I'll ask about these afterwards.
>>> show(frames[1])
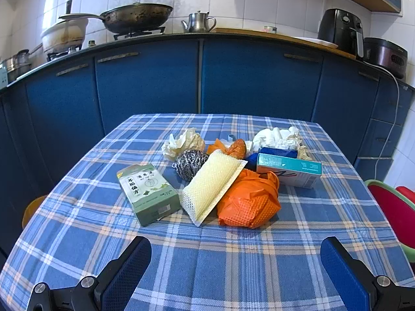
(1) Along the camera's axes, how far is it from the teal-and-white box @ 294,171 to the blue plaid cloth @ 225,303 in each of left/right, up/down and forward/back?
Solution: left by 0.086 metres / down by 0.120 metres / back by 0.105 metres
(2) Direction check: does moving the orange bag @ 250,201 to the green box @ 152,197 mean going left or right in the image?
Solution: left
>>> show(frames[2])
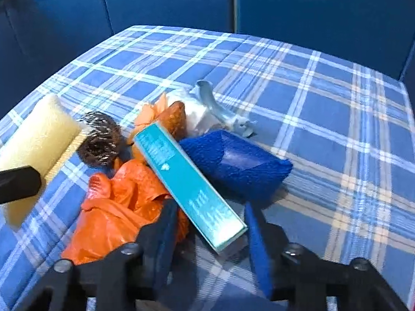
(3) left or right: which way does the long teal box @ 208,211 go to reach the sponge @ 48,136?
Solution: left
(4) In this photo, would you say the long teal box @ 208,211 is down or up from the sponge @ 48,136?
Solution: down
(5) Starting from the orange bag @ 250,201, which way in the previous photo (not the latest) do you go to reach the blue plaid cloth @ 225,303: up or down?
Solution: down
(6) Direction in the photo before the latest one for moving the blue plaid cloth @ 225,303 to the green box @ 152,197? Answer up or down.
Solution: up
